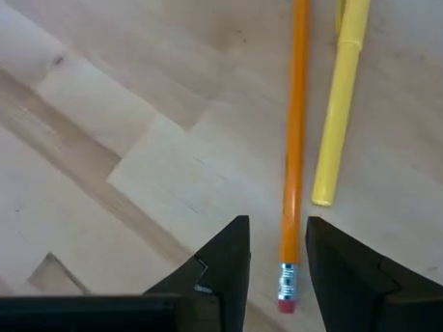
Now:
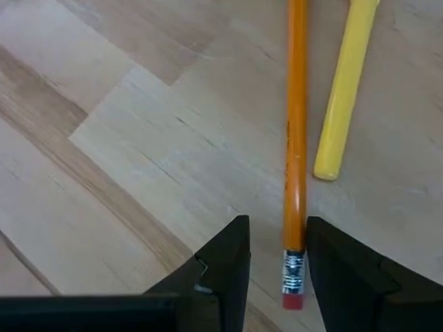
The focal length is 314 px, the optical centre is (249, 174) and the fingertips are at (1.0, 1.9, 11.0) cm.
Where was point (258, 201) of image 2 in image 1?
[264, 226]
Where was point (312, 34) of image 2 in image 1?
[306, 78]
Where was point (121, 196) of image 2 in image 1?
[152, 227]
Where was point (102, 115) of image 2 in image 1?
[133, 158]
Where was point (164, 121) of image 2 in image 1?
[184, 161]
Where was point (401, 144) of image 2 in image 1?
[388, 171]
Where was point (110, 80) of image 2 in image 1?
[138, 128]
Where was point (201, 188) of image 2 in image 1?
[217, 216]
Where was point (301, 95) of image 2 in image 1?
[299, 131]
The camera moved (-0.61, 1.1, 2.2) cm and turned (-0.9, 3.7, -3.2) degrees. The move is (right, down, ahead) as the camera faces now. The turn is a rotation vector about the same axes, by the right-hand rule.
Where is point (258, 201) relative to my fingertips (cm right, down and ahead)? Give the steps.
Same point in image 1: (264, 226)
Lens distortion: small
Corrected for the turn = (264, 226) rotated by (0.9, -3.7, 3.2) degrees = (241, 221)
Shift in y = 221 - 201 = 20 px
Pixels from centre = 221 - 174 = 47 px
Depth = (focal length * move down - pixels from centre * move ahead) / shift = (314 * 1.1 - 47 * 2.2) / 20 = (345.4 - 103.4) / 20 = 242 / 20 = 12.1 cm
Right of the camera = (x - centre x) * depth / focal length = (258 - 249) * 12.1 / 314 = 0.3 cm
Down from the camera = (y - centre y) * depth / focal length = (201 - 174) * 12.1 / 314 = 1.0 cm
Offset = (right, down, depth) - fingertips = (0.3, 1.0, 12.1) - (1.0, 1.9, 11.0) = (-0.7, -0.9, 1.1) cm
Between the fingers? maybe
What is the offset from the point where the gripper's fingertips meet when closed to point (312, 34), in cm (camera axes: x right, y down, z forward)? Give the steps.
Same point in image 1: (306, 78)
Lens distortion: small
Corrected for the turn = (306, 78) rotated by (0.9, -3.7, 3.2) degrees = (291, 76)
Shift in y = 76 - 34 = 42 px
Pixels from centre = 76 - 174 = -98 px
Depth = (focal length * move down - pixels from centre * move ahead) / shift = (314 * 1.1 - (-98) * 2.2) / 42 = (345.4 - (-215.6)) / 42 = 561 / 42 = 13.4 cm
Right of the camera = (x - centre x) * depth / focal length = (312 - 249) * 13.4 / 314 = 2.7 cm
Down from the camera = (y - centre y) * depth / focal length = (34 - 174) * 13.4 / 314 = -6.0 cm
Offset = (right, down, depth) - fingertips = (2.7, -6.0, 13.4) - (1.0, 1.9, 11.0) = (1.7, -7.9, 2.4) cm
Between the fingers? no
